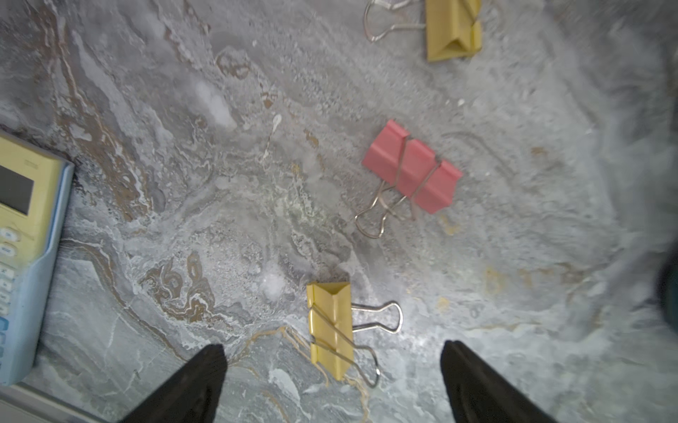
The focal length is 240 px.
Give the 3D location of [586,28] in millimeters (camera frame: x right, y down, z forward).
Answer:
(134, -93, 126)

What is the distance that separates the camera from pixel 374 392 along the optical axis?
0.16 meters

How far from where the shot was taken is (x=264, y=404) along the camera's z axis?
16.8 cm

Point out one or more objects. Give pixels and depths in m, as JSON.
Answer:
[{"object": "yellow clip", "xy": [330, 329], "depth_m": 0.139}]

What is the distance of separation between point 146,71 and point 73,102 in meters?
0.06

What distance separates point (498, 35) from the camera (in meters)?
0.13

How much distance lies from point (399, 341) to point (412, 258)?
0.05m

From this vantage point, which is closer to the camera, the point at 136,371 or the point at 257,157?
the point at 257,157

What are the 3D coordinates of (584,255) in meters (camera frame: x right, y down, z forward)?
(0.149, 0.021, 0.140)

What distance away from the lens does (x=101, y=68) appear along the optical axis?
0.15 meters

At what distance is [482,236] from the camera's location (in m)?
0.14

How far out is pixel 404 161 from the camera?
12.4cm

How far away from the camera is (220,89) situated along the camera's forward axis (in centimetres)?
14.5

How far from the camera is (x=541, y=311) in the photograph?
0.479ft

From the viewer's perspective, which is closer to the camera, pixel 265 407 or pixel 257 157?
pixel 257 157

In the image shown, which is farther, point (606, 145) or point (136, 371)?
point (136, 371)

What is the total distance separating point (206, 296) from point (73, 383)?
13.1cm

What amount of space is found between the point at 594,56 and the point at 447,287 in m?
0.14
